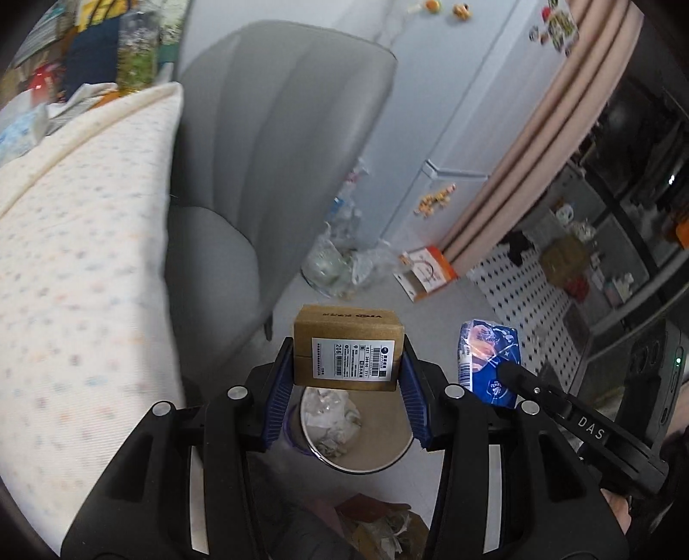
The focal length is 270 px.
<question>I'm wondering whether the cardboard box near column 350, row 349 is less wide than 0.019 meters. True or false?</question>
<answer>false</answer>
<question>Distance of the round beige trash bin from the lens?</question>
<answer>0.52 meters</answer>
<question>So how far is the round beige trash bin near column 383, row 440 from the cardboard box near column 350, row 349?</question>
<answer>0.55 meters</answer>
